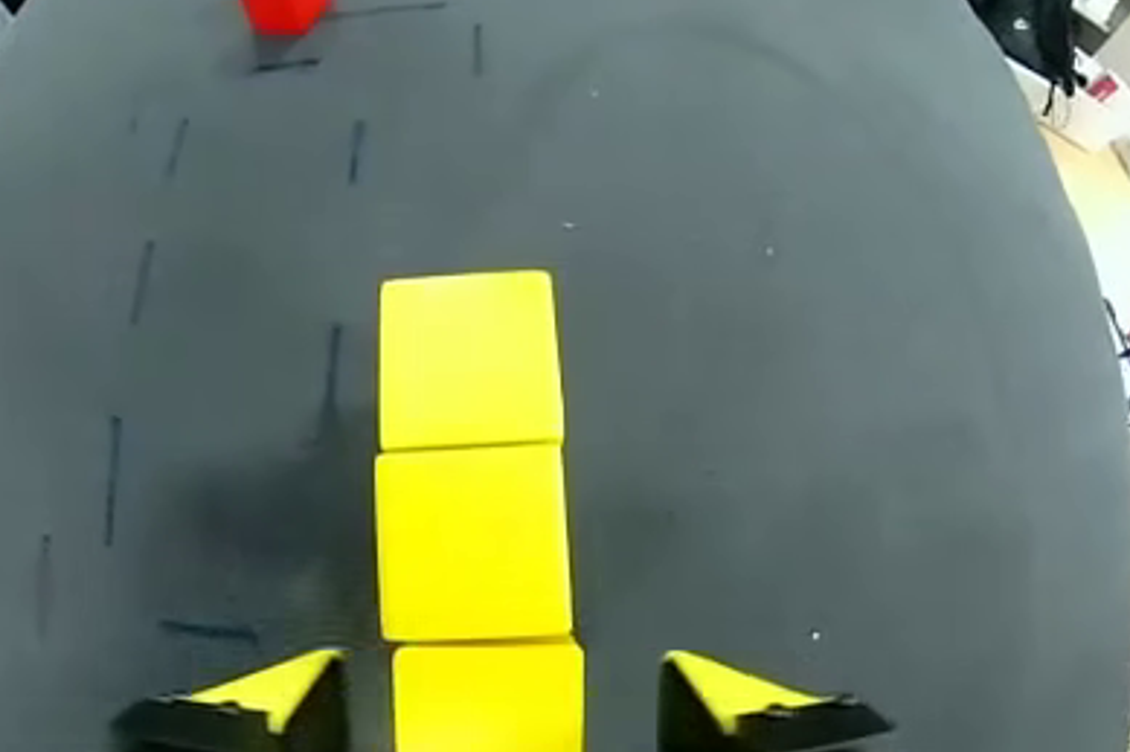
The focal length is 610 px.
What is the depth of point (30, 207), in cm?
21.5
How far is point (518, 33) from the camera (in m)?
0.230
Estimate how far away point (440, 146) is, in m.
0.215
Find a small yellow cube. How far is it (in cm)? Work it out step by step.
Pixel: (474, 521)
Edges: (468, 451), (477, 640)
Size in the image = sqrt((477 - 468)^2 + (640 - 451)^2) = 189 px
True size: about 3.0 cm
Depth = focal length * true size / size in the image = 610 * 3.0 / 189 = 9.7 cm
